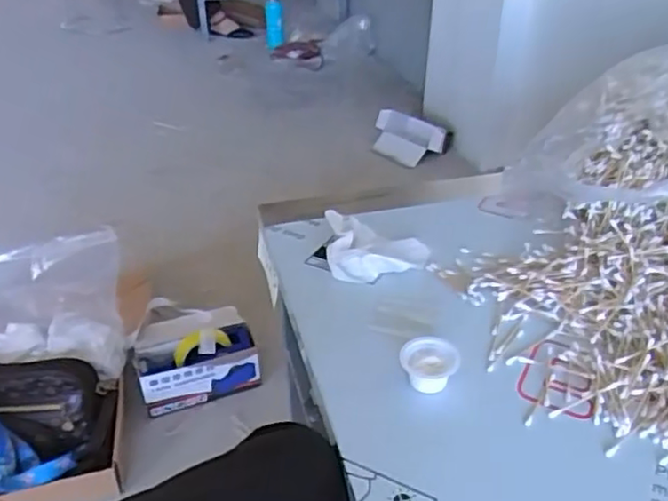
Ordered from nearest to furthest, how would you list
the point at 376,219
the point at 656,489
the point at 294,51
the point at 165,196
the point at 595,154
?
the point at 656,489 → the point at 595,154 → the point at 376,219 → the point at 165,196 → the point at 294,51

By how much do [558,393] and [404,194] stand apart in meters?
0.40

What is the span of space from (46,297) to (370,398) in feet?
2.21

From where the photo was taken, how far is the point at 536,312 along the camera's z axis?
2.169ft

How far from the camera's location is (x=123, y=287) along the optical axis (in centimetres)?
142.6

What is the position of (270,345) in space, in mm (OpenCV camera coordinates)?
(-130, 194, 1312)

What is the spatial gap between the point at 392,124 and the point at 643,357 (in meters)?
1.60

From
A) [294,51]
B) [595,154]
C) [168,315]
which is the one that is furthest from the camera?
[294,51]

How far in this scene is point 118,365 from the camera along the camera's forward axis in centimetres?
112.9

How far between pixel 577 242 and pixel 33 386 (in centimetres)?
83.9

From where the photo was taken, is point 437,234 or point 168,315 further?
point 168,315

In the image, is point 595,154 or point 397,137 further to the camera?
point 397,137

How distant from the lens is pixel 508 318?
659 mm

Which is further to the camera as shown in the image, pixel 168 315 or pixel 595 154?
pixel 168 315

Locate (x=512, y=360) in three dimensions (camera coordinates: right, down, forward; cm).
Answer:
(17.3, 10.7, 60.8)

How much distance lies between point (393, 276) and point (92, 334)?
24.08 inches

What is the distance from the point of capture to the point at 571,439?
20.91 inches

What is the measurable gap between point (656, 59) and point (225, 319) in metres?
0.85

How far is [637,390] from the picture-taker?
559mm

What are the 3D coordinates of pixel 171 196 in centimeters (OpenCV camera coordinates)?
(-48.5, -16.2, 193.6)

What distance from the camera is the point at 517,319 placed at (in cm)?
65.6

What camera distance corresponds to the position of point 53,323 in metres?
1.09

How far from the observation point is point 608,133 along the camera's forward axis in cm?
75.3
